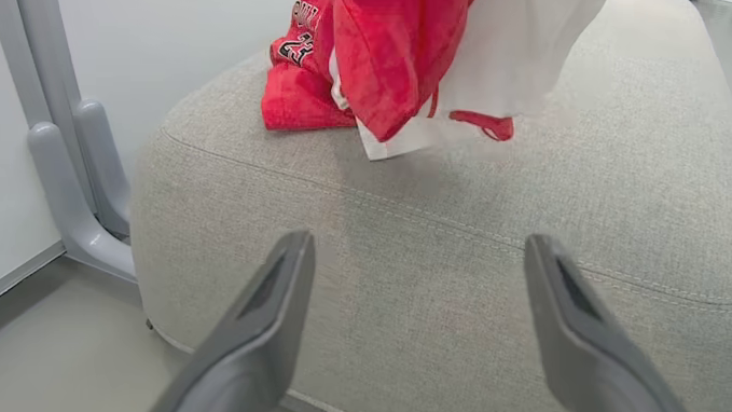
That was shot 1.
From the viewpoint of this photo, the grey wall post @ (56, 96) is 65.5 cm away.
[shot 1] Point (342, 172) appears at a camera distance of 40.6 cm.
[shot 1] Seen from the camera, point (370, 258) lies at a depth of 38.6 cm.
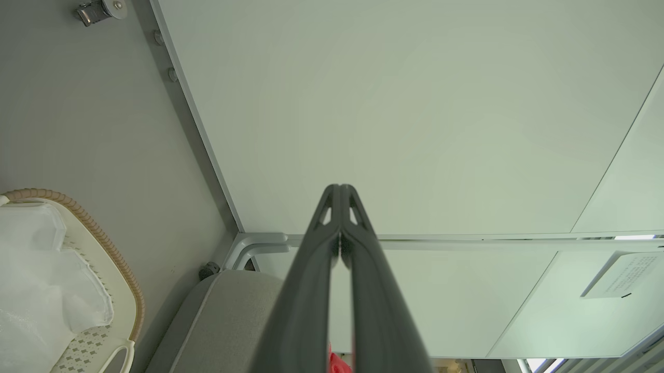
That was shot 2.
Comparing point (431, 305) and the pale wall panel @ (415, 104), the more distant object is point (431, 305).
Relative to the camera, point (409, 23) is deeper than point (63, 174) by 10.1 cm.
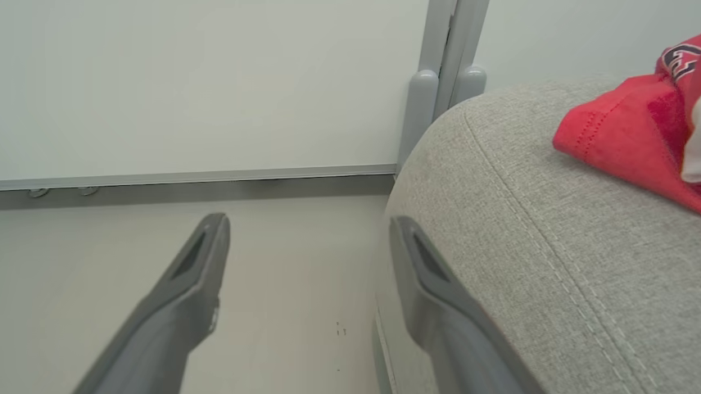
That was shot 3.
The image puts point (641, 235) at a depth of 19.6 cm.
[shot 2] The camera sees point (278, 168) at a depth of 76.7 cm.
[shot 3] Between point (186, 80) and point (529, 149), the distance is 44.9 cm.
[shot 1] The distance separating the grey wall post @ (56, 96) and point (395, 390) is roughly 53.6 cm.
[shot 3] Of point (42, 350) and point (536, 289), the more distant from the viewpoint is point (42, 350).
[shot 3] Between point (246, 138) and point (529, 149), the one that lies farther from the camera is point (246, 138).
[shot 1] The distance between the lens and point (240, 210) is 42.4 cm.
